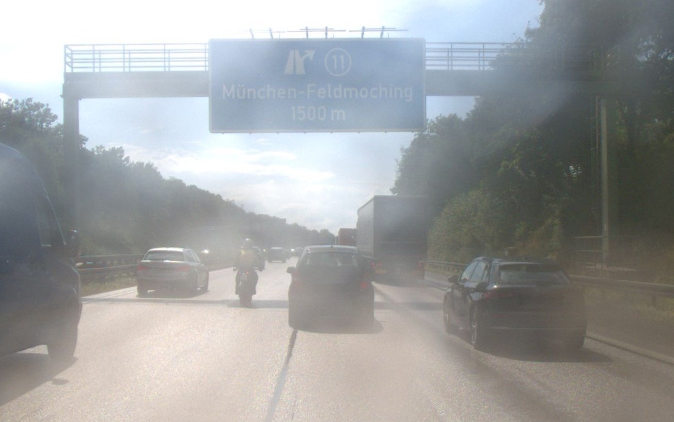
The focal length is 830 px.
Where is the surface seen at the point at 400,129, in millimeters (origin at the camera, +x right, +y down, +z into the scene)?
(2328, -2877, 30869)

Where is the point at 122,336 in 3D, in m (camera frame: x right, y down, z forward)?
(-3.73, 2.08, 14.43)

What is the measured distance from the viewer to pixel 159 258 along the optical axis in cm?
2572

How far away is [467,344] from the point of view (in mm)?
13387

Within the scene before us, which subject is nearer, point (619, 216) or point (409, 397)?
point (409, 397)

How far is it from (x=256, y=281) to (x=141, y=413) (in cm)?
1491

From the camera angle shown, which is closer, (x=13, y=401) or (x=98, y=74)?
(x=13, y=401)

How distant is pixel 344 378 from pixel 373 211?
2960 cm

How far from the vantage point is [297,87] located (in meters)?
30.8

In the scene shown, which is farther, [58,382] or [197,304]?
[197,304]

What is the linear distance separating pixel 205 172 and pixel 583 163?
63.0 ft

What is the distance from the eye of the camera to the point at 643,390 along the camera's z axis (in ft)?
30.2

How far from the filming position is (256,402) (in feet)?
27.4

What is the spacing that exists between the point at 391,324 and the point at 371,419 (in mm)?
9345

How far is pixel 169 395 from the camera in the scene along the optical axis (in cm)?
864

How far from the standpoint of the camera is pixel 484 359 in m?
11.8

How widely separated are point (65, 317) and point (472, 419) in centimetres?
582

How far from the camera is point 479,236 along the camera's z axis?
62477 mm

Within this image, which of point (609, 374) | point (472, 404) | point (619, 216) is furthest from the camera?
point (619, 216)

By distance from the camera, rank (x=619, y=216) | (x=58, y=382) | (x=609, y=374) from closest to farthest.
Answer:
(x=58, y=382)
(x=609, y=374)
(x=619, y=216)

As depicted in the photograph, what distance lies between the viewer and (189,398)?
842 centimetres

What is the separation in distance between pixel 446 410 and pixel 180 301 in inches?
657

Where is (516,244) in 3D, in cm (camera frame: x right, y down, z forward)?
(1203, 213, 5544)
